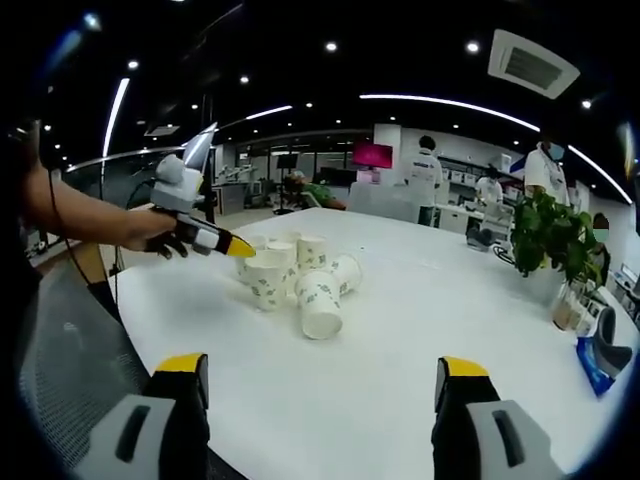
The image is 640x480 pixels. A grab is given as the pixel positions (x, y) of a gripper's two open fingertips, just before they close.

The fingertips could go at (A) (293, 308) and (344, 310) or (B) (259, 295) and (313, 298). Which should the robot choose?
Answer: A

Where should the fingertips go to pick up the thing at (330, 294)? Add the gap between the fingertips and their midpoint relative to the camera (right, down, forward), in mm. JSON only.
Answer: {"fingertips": [[289, 301], [346, 303]], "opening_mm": 82, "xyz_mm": [-3, 66, 298]}

